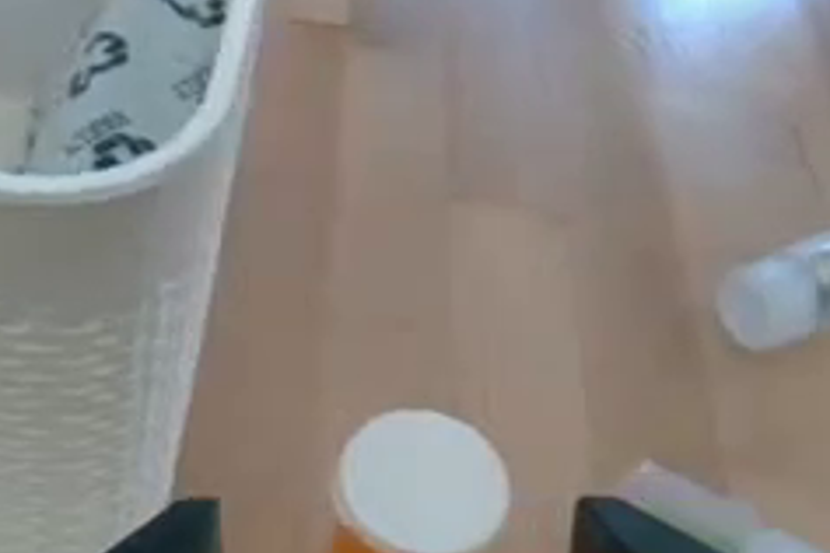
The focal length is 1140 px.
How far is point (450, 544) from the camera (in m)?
0.298
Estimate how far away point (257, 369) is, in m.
0.409
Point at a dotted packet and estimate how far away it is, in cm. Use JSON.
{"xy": [134, 29], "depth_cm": 34.2}
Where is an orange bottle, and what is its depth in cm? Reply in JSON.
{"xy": [407, 530], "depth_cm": 29.9}
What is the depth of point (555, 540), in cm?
37.5
